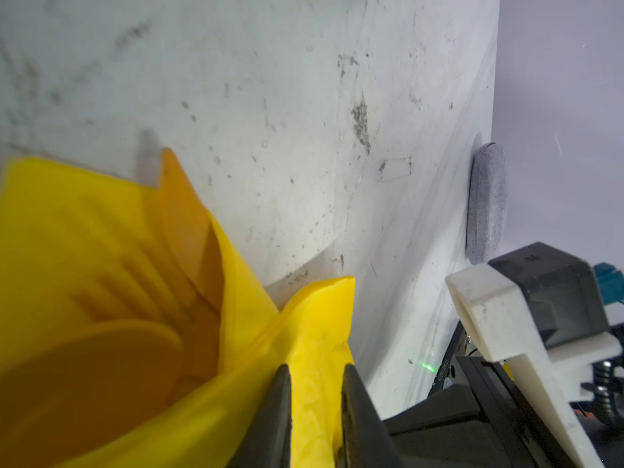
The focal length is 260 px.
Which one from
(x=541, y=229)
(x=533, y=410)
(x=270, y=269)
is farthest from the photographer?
(x=541, y=229)

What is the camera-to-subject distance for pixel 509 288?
102mm

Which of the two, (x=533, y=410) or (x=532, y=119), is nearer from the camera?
(x=533, y=410)

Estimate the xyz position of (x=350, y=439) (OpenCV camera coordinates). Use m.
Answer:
(0.011, 0.055, 0.075)

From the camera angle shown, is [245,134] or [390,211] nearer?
[245,134]

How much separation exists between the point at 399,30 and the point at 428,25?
0.050 m

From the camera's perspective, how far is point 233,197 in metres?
0.092

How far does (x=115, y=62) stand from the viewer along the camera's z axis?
0.211ft

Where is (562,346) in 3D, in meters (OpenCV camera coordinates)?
(0.101, 0.042, 0.103)

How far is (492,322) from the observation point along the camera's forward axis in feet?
0.340

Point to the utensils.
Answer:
[142,308]

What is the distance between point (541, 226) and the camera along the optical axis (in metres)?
0.470

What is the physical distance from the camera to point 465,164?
0.310 metres

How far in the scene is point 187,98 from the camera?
0.252 ft

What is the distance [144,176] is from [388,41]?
5.84 inches

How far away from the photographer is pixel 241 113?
0.090 m

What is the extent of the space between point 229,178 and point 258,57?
4.1cm

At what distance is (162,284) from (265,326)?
0.037 meters
